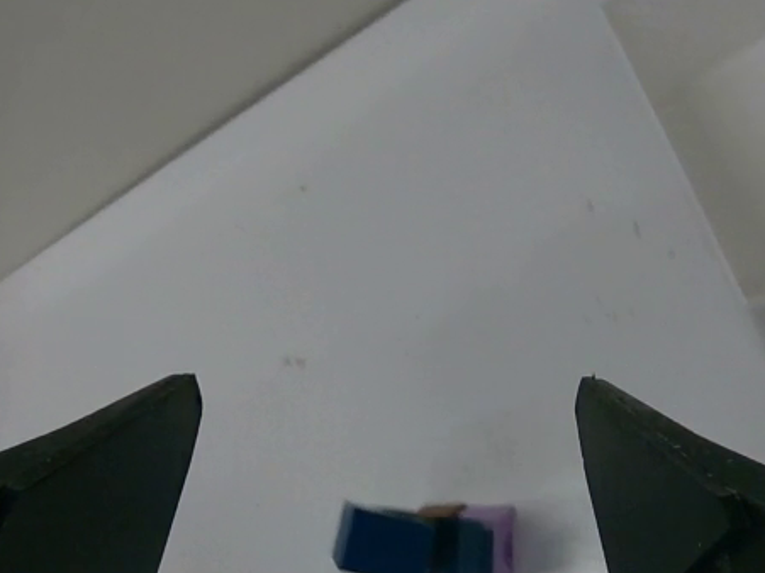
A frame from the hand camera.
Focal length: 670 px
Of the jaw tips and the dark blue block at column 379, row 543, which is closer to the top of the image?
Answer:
The jaw tips.
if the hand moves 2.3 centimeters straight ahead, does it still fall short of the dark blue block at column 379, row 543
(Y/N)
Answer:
Y.
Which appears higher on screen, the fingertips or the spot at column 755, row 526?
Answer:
The fingertips.
